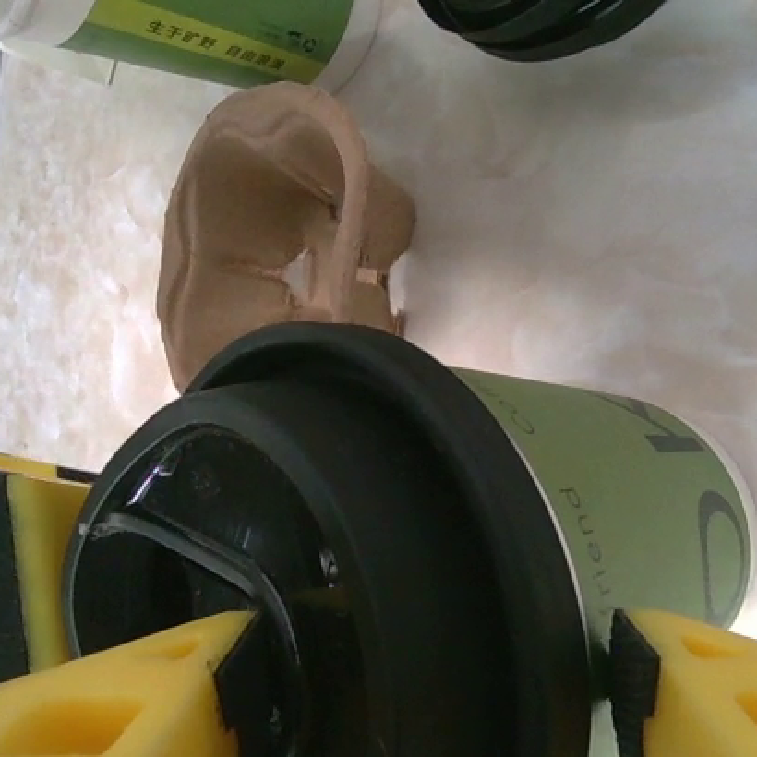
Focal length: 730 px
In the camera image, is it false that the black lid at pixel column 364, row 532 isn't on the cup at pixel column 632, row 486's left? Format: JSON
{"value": "yes"}
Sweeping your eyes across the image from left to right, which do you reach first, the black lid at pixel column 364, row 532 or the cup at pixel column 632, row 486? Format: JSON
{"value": "the black lid"}
